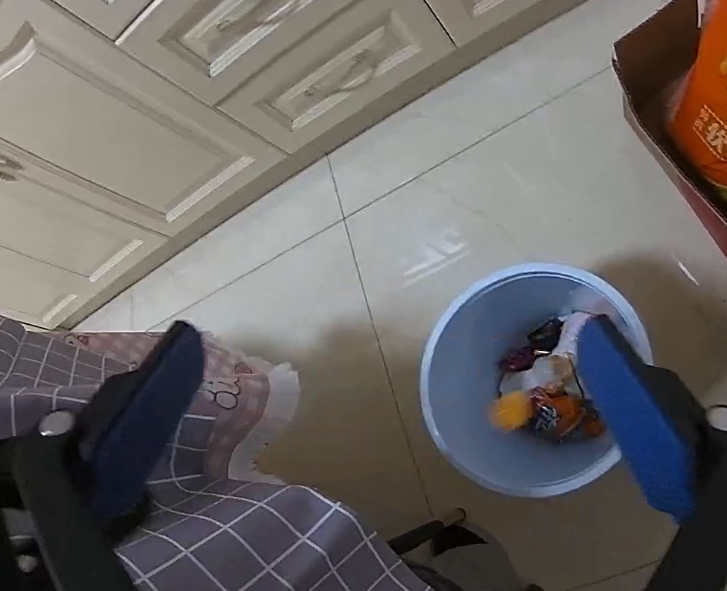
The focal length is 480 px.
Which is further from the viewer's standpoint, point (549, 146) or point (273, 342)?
point (273, 342)

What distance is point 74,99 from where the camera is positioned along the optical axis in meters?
0.654

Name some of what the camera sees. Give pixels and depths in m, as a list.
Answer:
- wrappers (543, 393): 0.627 m

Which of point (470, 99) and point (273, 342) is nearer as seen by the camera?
point (470, 99)

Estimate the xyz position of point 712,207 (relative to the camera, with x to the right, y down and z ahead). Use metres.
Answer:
(0.391, -0.078, 0.425)

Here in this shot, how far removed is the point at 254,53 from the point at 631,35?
0.580 meters

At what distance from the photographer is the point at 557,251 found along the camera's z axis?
719mm

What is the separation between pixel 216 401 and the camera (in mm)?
391

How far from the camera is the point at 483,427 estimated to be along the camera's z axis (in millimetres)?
585

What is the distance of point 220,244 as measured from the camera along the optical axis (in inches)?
45.11

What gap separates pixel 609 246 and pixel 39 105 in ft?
3.223

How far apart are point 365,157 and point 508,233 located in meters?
0.353

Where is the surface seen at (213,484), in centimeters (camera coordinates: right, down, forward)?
(-12.2, 16.2, 36.0)

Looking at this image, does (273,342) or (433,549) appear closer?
(433,549)

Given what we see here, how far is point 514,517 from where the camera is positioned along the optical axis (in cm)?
68.3

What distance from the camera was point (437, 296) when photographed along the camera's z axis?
82.0 cm

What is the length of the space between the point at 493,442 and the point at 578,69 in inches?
25.82

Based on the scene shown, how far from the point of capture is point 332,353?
0.915 metres
